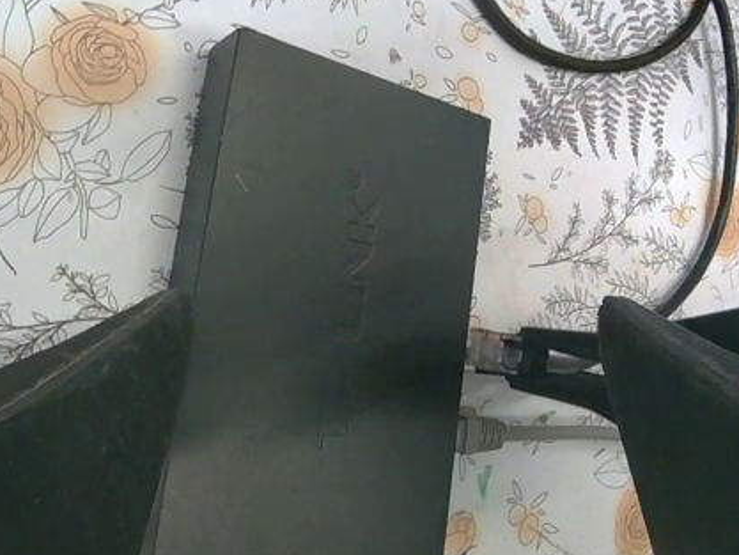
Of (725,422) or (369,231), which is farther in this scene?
(369,231)

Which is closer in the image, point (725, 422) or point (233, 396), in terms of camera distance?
point (725, 422)

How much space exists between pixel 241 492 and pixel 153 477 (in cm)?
7.0

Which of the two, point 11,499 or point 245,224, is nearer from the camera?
point 11,499

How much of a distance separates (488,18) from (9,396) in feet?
0.806

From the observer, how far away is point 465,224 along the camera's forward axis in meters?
0.244

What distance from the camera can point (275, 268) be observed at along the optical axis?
20.5 centimetres

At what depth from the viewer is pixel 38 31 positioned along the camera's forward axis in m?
0.192

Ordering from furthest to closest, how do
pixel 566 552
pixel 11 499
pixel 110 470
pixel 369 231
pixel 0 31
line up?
pixel 566 552 → pixel 369 231 → pixel 0 31 → pixel 110 470 → pixel 11 499

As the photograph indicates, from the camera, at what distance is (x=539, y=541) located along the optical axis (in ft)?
0.985

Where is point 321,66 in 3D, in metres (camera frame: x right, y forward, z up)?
(-0.015, 0.212, 0.065)

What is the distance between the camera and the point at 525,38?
0.938ft

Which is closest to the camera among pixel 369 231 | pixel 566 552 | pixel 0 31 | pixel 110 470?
pixel 110 470

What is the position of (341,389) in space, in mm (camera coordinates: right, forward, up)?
(-8, 217, -34)

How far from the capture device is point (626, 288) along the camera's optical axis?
0.332 meters

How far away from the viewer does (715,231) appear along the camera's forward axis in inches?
14.52

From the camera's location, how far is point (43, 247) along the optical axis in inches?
7.65

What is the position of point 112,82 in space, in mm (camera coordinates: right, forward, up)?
(-75, 203, 57)

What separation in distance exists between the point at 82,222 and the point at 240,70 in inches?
2.45

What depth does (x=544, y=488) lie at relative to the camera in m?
0.301

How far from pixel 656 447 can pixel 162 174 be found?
0.158 m

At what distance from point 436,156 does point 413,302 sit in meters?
0.050

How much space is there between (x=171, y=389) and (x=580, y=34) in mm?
259
